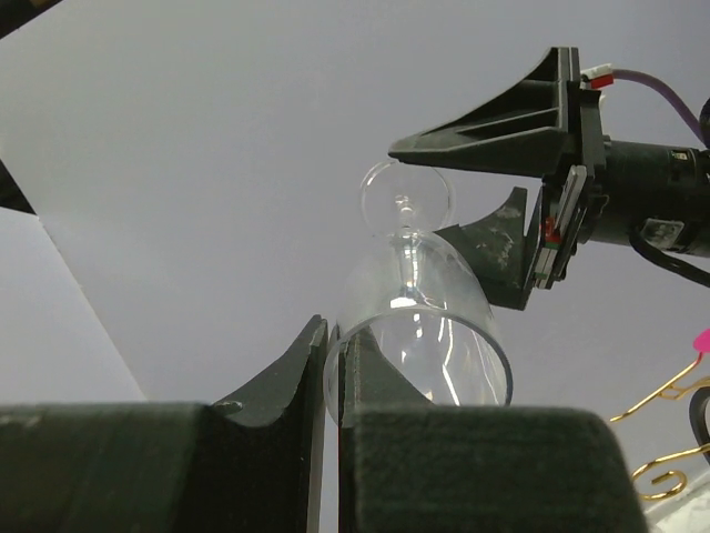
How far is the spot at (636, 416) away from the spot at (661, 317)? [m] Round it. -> I'd say 0.17 meters.
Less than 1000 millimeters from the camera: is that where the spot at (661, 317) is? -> yes
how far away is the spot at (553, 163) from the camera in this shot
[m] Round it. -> The spot at (553, 163) sits about 0.20 meters away.
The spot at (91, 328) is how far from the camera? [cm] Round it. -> Depth: 67 centimeters.
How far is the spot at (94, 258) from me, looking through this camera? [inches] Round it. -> Somewhere near 28 inches.
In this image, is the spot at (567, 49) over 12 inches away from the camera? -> no
